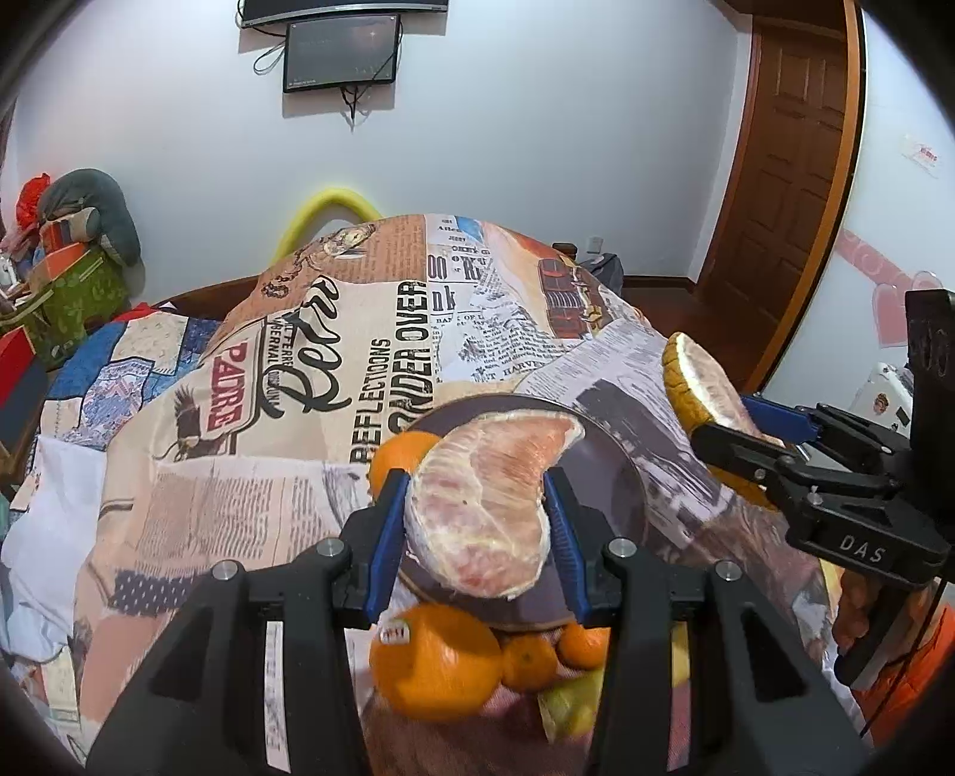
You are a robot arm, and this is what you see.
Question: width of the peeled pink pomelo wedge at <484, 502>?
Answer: Somewhere near 4.0 cm.

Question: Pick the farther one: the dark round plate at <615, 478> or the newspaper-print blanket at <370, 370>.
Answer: The newspaper-print blanket is farther.

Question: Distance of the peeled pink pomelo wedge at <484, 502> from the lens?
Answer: I'd estimate 9.8 cm.

